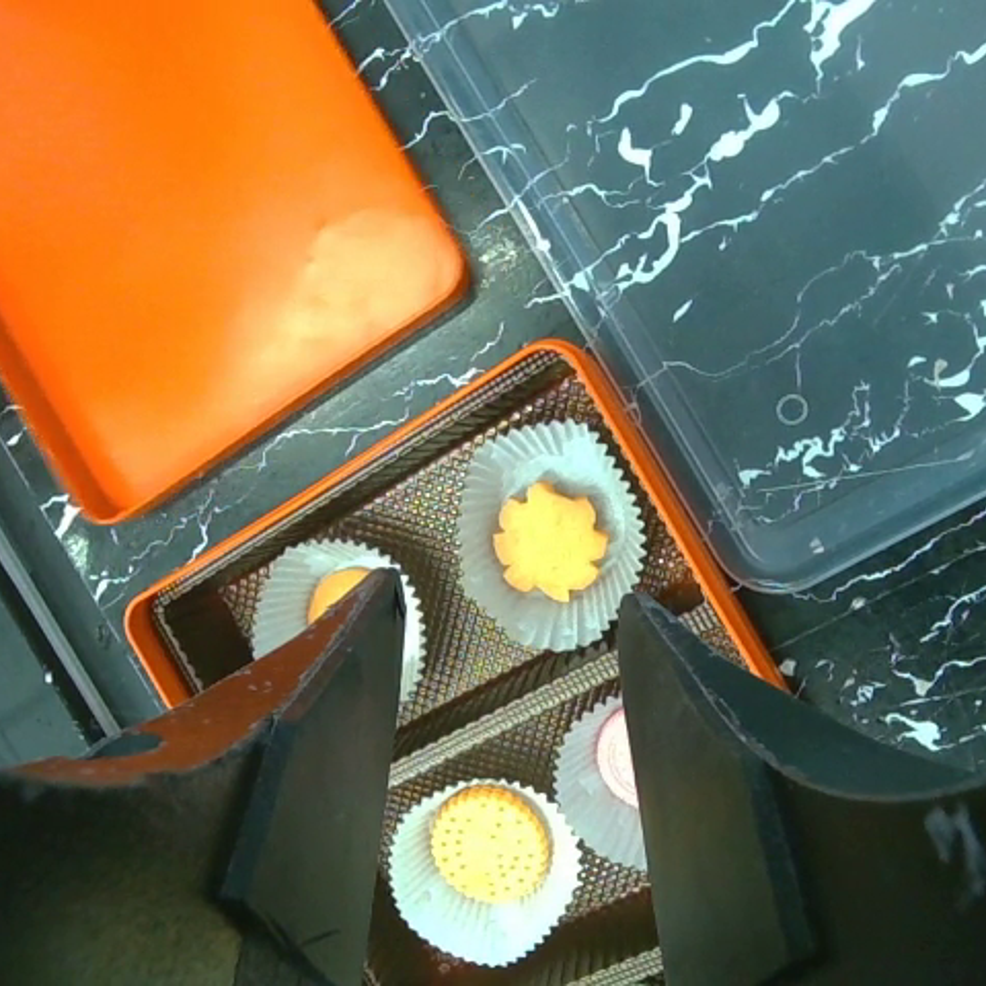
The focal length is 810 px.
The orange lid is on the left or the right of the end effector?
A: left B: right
A
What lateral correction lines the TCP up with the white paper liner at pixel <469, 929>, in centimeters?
left: 1.5 cm
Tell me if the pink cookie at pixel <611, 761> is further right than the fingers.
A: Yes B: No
A
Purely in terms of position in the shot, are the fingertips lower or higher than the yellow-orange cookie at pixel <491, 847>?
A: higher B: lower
A
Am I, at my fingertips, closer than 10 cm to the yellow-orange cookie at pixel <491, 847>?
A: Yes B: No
B
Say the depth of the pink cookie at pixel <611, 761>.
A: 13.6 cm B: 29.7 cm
B
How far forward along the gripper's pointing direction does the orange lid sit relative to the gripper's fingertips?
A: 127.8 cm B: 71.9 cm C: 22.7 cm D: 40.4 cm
C
